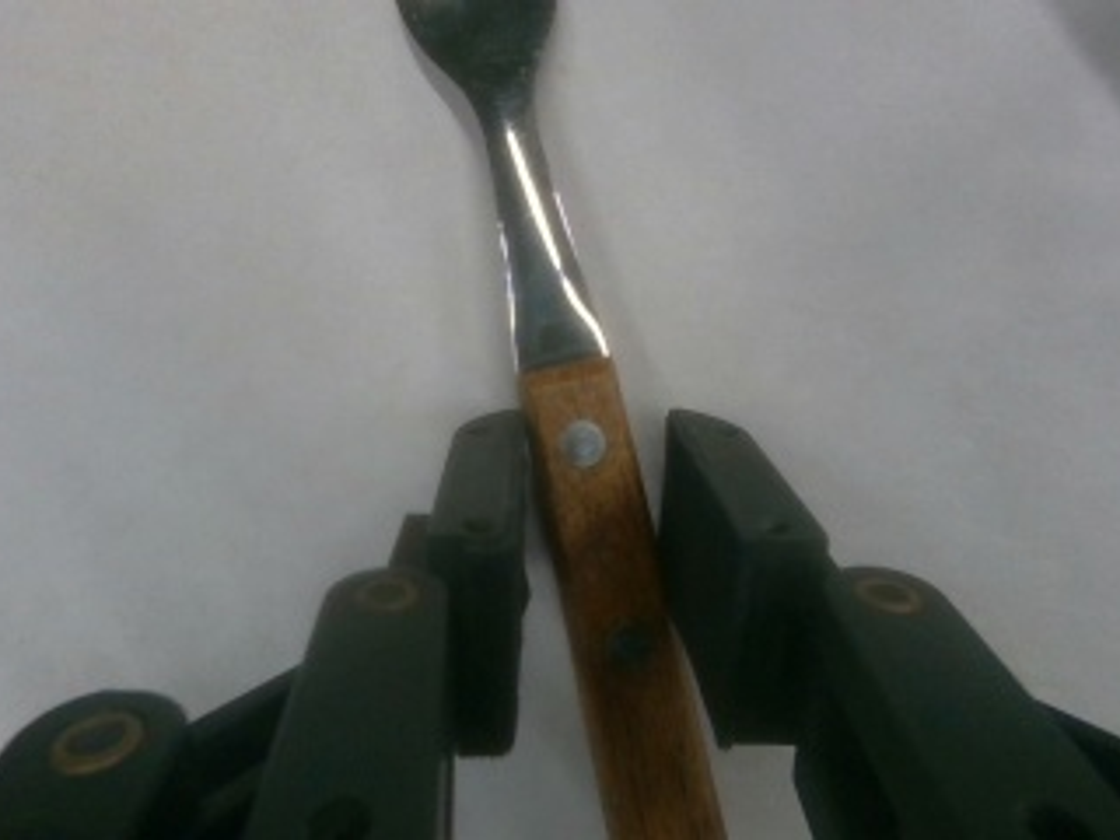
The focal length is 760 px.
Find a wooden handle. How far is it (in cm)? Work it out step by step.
Position in the image: (659, 799)
Endpoints: (564, 619), (660, 597)
Span in the image = sqrt((660 - 564)^2 + (619 - 597)^2) = 98 px
Real span: about 1.1 cm
Depth = focal length * real span / span in the image = 760 * 1.1 / 98 = 8.5 cm
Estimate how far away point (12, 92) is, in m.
0.118
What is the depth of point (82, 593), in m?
0.116
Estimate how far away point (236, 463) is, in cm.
11.6
